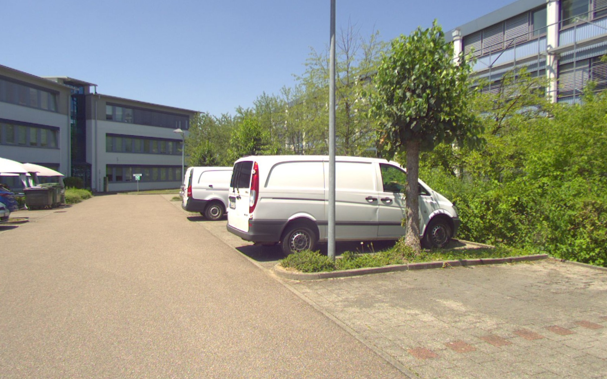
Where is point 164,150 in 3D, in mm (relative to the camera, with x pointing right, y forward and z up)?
(-16988, 48525, 4641)

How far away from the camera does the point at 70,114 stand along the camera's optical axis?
37.0 meters

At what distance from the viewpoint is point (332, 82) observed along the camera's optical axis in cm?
630

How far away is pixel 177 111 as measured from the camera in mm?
49900

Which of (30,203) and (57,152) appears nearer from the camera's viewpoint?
(30,203)

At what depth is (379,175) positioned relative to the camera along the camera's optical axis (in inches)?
320

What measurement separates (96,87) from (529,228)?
41.9 metres

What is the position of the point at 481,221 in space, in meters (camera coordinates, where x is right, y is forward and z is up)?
(3.97, 9.46, -0.70)

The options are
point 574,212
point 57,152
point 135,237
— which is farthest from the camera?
point 57,152

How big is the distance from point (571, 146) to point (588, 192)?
119 inches

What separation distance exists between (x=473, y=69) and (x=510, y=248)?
352 cm

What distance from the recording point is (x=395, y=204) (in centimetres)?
816

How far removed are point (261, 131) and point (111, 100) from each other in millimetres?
31440

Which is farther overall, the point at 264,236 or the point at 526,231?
the point at 526,231

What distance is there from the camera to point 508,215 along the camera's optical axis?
8.68 meters

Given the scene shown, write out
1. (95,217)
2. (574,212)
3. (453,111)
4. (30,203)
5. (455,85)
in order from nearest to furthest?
(455,85) < (453,111) < (574,212) < (95,217) < (30,203)

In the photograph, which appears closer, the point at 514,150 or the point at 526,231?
the point at 526,231

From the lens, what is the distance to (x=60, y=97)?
117 feet

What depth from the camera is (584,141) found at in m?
9.20

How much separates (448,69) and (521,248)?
15.4ft

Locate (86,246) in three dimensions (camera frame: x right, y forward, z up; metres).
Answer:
(-4.92, 8.93, -1.26)

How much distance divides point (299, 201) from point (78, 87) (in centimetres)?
4021

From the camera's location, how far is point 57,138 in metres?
35.6
